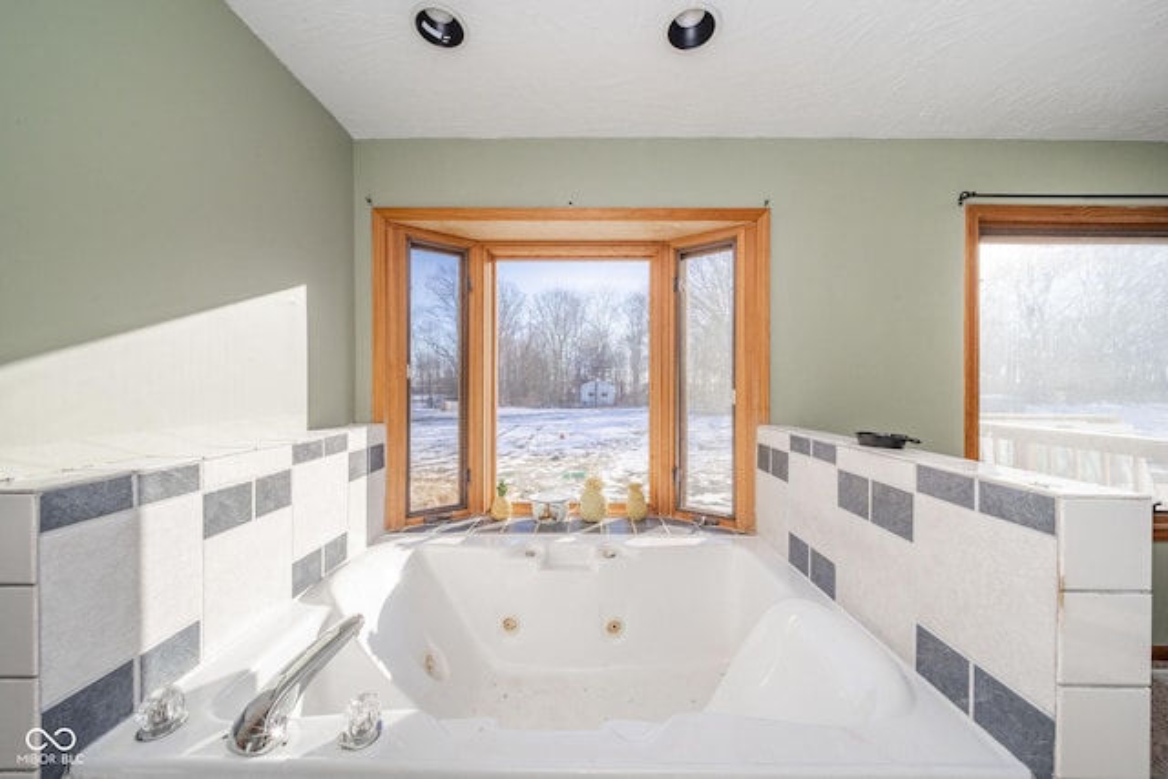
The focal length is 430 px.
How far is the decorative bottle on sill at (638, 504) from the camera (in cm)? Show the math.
Edges: (637, 481), (636, 521)
Actual span ≈ 16.4 cm
Apparent span = √((637 − 636)² + (521 − 481)²) = 40 px
Depth = focal length × actual span / apparent span = 430 × 16.4 / 40 = 176.3 cm
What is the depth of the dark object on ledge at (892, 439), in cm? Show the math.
Edges: (855, 436), (921, 443)
Actual span ≈ 17.1 cm
Apparent span = √((921 − 855)² + (443 − 436)²) = 66 px
Depth = focal length × actual span / apparent span = 430 × 17.1 / 66 = 111.4 cm
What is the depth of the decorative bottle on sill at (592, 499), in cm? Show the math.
Edges: (590, 475), (593, 523)
Actual span ≈ 19.4 cm
Apparent span = √((593 − 590)² + (523 − 475)²) = 48 px
Depth = focal length × actual span / apparent span = 430 × 19.4 / 48 = 173.8 cm
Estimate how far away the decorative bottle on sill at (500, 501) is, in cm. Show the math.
Edges: (504, 480), (494, 520)
Actual span ≈ 17.0 cm
Apparent span = √((504 − 494)² + (520 − 480)²) = 41 px
Depth = focal length × actual span / apparent span = 430 × 17.0 / 41 = 178.3 cm
